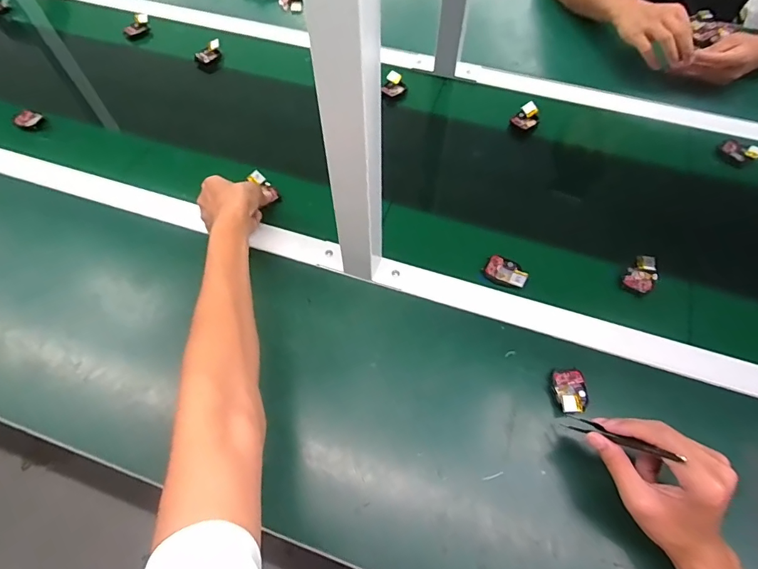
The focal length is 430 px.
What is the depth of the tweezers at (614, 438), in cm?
40.8
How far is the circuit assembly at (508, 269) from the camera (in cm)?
56.8
